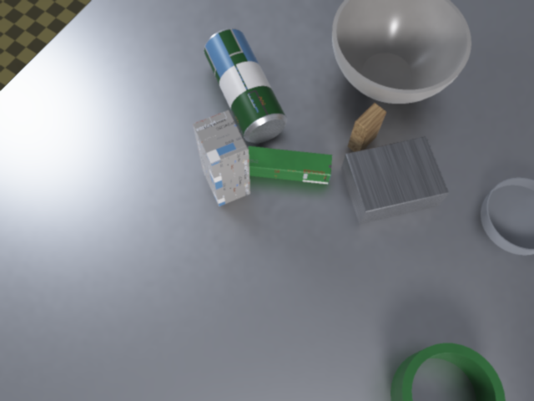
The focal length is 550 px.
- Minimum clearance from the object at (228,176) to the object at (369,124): 12.8 centimetres
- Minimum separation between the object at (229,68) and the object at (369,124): 7.4 centimetres
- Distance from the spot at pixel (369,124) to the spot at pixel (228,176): 16.4 centimetres
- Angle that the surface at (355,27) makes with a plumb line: 32 degrees
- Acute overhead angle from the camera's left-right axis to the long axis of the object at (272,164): 6 degrees
